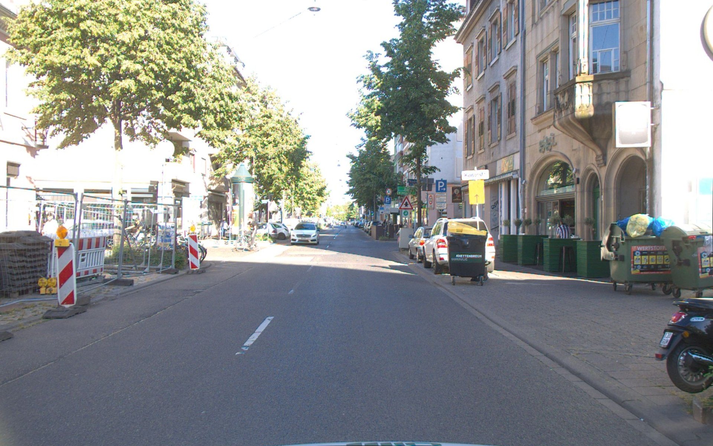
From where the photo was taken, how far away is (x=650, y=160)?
47.2ft

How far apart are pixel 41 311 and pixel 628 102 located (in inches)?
558

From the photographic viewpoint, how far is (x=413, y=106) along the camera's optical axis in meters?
28.6

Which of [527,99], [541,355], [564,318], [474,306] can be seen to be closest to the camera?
[541,355]

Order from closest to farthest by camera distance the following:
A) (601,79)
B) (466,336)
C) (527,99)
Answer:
1. (466,336)
2. (601,79)
3. (527,99)

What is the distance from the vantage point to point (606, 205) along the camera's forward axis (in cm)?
1687

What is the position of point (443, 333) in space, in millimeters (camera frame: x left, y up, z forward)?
(-1172, -1568, 8660)

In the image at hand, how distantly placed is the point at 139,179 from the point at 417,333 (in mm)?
34536

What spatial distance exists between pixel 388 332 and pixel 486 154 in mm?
23257

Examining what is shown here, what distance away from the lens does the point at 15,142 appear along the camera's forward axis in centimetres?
2214

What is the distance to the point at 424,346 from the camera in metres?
7.65

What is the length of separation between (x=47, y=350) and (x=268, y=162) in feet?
123

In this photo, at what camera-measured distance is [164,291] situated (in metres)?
13.8

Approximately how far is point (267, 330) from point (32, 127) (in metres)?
19.3

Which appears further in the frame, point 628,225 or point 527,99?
point 527,99

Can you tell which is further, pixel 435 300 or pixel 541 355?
pixel 435 300

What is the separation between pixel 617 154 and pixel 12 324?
1456 centimetres

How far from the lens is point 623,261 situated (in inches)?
511

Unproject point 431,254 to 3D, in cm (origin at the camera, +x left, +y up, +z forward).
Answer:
(-231, -110, 1995)

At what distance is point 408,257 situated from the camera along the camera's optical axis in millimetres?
27424

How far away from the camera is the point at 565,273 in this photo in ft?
56.7

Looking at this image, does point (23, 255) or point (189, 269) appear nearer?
point (23, 255)

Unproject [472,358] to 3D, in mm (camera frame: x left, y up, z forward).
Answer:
(-1292, -1563, 7051)
